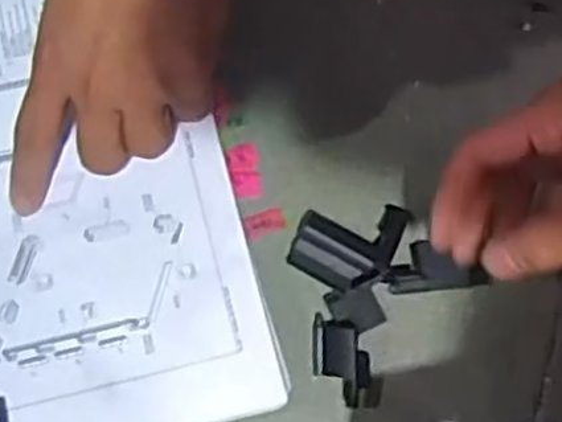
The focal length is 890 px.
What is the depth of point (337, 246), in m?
0.45
